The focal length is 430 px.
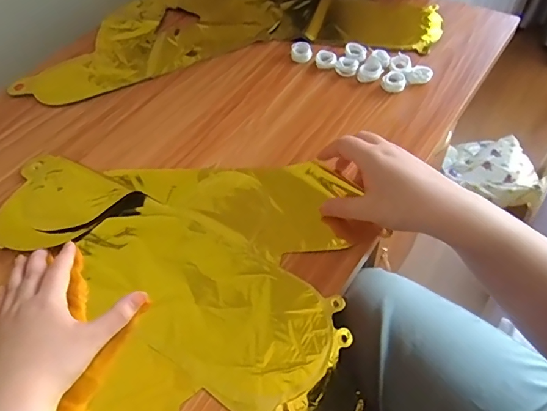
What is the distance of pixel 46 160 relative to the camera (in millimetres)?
507

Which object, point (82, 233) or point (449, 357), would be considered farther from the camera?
point (449, 357)

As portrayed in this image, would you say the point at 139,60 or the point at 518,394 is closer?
the point at 518,394

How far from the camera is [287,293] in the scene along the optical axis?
1.269ft

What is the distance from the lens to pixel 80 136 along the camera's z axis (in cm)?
53.6

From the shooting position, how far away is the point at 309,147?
0.51 metres

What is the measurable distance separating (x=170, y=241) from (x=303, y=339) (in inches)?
6.58

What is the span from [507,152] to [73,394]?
4.540 feet

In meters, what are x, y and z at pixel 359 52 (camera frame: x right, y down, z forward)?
(0.117, -0.208, 0.582)

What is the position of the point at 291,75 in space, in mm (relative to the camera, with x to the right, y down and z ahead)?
(24, -170, 559)

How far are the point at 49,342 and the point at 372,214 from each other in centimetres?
29.5

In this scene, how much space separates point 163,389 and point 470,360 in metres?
0.36

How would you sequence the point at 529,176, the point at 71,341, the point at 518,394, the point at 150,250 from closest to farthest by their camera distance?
the point at 71,341 < the point at 150,250 < the point at 518,394 < the point at 529,176

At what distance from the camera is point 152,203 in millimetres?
460

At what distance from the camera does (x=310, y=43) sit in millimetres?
604

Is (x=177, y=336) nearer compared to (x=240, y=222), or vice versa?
(x=177, y=336)

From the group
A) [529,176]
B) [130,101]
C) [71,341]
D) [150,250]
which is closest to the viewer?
[71,341]

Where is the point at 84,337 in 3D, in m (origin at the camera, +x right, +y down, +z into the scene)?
(-0.157, 0.110, 0.354)

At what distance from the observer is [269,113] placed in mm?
522

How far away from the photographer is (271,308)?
37.9cm

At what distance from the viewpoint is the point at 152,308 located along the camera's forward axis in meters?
0.39

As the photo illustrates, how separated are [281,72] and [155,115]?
0.17 m

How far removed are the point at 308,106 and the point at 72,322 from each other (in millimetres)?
345
